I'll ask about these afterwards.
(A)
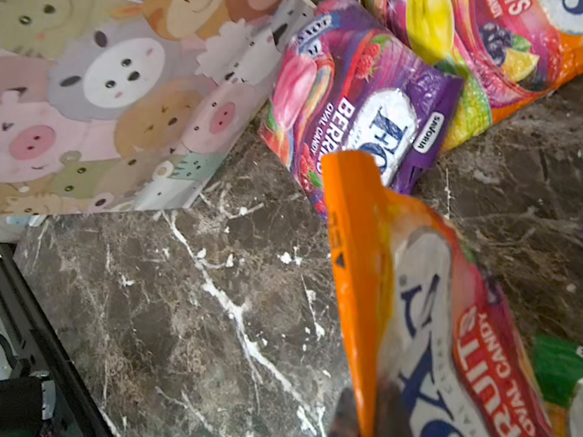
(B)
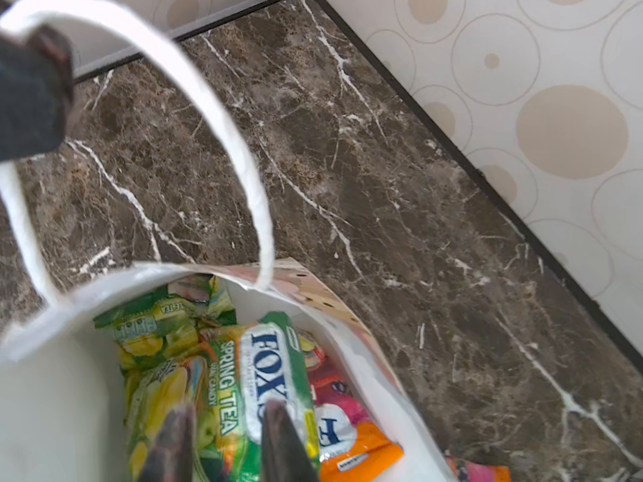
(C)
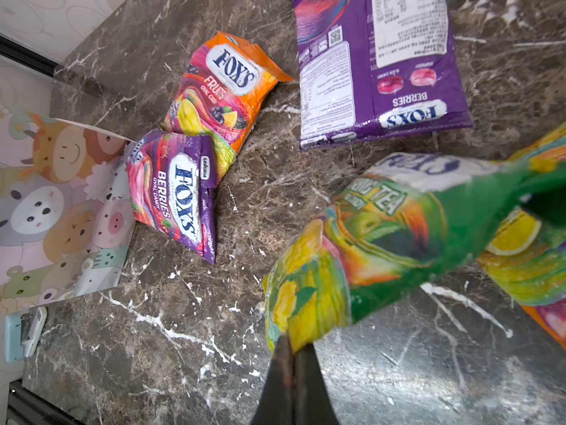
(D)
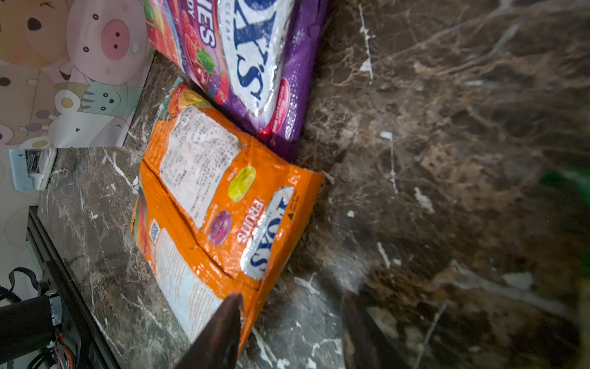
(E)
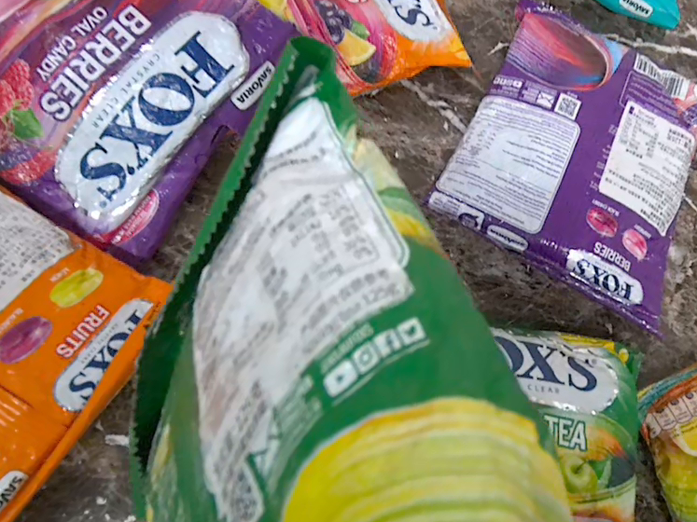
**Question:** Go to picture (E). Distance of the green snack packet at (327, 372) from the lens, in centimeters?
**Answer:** 9.7 cm

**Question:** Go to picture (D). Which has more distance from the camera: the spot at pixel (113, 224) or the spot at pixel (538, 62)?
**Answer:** the spot at pixel (113, 224)

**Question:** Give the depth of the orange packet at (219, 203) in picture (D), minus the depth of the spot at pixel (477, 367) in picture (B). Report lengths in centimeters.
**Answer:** -38.3 cm

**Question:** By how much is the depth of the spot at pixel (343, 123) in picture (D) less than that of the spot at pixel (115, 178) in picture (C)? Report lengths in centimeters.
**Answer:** 21.1 cm

